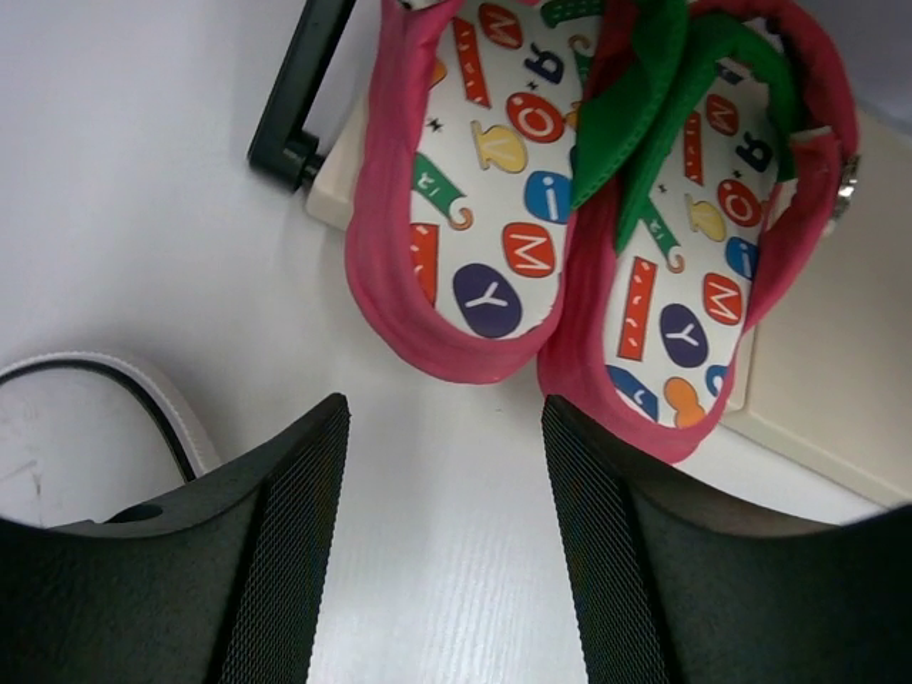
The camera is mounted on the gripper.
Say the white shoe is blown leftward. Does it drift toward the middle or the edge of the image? the edge
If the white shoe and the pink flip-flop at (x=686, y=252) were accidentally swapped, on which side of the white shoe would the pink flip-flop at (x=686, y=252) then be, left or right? left
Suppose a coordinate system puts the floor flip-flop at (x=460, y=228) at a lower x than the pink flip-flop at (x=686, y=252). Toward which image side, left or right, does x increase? right
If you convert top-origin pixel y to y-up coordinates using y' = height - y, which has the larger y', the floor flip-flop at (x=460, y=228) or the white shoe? the floor flip-flop
